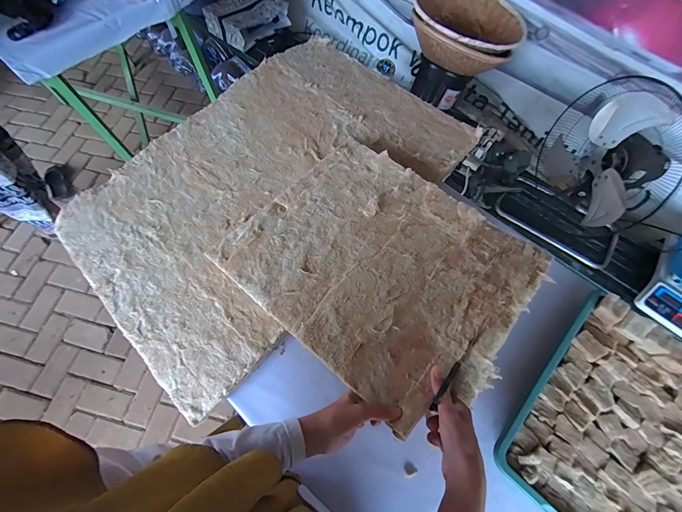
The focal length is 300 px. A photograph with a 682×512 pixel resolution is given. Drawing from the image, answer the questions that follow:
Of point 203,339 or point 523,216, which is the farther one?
point 523,216

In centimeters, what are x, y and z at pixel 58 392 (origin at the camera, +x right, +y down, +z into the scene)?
(-108.3, 52.4, 116.3)

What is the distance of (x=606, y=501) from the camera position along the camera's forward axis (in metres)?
0.418

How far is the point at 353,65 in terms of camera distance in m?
0.789

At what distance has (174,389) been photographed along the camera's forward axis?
49.6cm

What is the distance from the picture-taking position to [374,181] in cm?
60.1

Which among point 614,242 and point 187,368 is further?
point 614,242

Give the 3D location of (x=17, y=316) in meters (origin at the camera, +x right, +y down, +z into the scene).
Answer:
(-1.346, 0.251, 1.260)

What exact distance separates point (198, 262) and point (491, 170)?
1074 mm

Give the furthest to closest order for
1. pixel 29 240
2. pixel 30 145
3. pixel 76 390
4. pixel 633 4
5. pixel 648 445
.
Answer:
1. pixel 30 145
2. pixel 29 240
3. pixel 76 390
4. pixel 633 4
5. pixel 648 445

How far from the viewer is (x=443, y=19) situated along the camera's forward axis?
1.177 meters

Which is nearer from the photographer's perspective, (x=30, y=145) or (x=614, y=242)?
(x=614, y=242)

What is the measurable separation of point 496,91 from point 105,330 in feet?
6.365

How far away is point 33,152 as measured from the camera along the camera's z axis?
1.604 metres

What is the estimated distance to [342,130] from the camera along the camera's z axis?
2.258 feet

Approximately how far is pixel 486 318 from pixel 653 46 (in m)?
1.196

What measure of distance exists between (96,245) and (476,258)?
71.2 cm

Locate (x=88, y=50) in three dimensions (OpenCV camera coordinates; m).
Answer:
(-0.778, -0.632, 0.931)

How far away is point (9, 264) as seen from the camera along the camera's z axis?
132.1 cm

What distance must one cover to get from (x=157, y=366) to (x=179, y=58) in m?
2.193

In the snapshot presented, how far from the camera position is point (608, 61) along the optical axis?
1.048 m

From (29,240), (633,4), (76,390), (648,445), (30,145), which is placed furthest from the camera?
(30,145)

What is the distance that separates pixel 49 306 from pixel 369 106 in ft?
5.042
